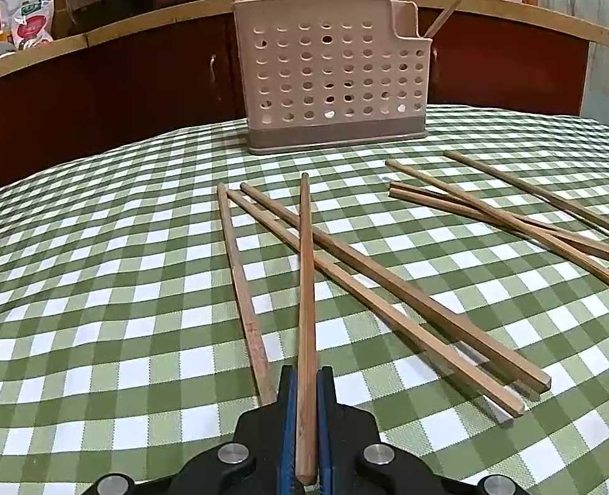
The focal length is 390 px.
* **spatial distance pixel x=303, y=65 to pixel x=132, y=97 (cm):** 63.4
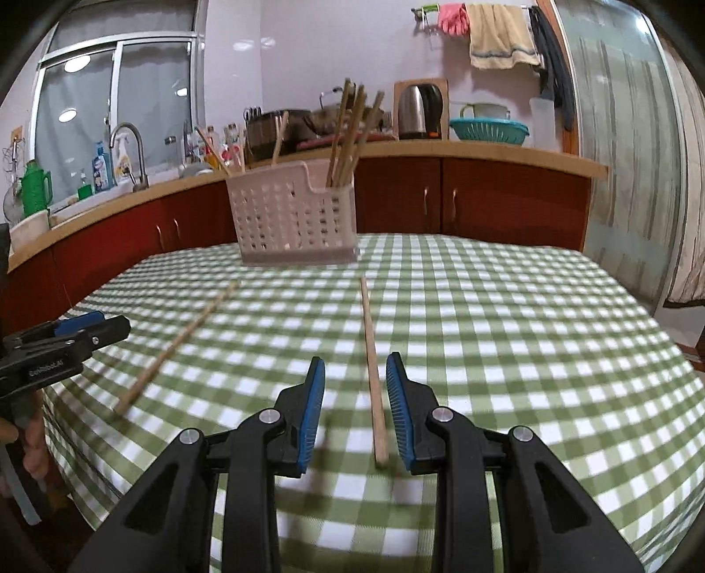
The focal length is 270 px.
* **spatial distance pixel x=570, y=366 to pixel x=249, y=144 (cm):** 123.5
